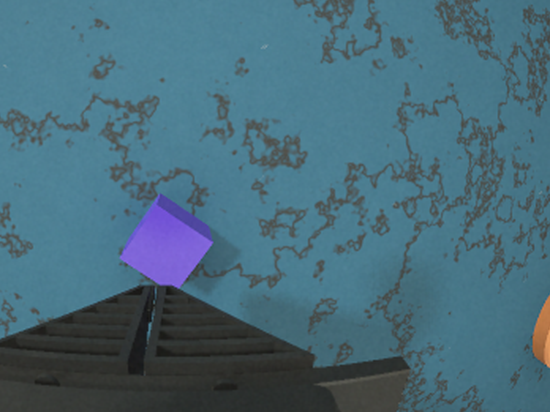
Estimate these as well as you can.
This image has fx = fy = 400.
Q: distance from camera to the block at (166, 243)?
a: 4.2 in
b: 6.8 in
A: b
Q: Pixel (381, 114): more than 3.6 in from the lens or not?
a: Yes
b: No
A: a
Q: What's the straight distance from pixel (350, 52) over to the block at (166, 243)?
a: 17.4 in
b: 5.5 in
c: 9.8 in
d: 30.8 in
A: b
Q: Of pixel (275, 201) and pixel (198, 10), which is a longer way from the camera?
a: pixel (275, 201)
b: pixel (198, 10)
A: a
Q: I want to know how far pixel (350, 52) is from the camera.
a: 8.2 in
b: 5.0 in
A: a
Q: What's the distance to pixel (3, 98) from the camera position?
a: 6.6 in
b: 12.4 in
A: a
